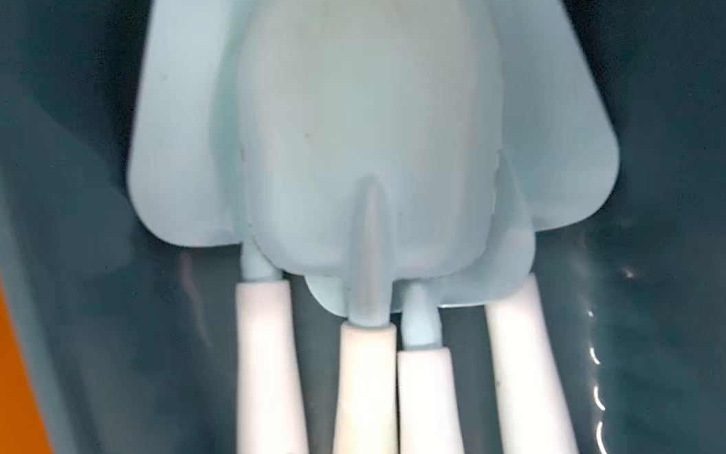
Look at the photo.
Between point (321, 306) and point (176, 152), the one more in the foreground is point (176, 152).
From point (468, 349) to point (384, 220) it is 66 mm.
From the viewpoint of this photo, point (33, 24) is 104 mm away.
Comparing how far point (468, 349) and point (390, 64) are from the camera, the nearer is point (390, 64).
